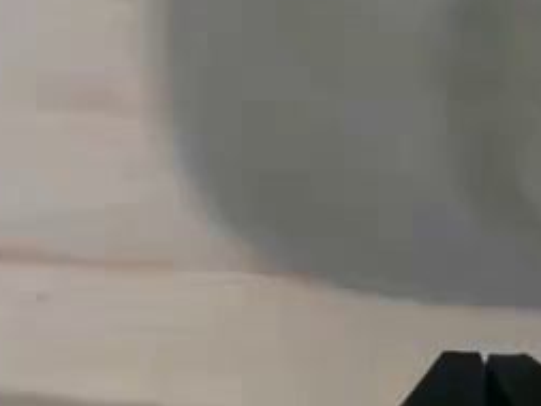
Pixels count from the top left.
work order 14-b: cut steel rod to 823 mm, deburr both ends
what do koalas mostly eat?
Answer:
koalas mostly eat eucalyptus leaves.
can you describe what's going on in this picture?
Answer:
it's a blurry close-up of a pale, wood-like surface with a big grey shape with a rounded edge filling much of the upper right. a bit of a black gripper pokes in at the bottom right corner. nothing else is clear enough to make out.
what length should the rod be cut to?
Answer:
823 mm
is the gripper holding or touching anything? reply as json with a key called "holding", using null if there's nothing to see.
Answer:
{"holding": null}
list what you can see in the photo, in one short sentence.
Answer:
a pale wood-like surface, a large blurry grey rounded shape and the black tips of a gripper.
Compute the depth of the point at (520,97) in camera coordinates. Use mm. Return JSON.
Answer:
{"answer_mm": 227}
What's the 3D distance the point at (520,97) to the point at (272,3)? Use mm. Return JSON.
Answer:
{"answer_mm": 88}
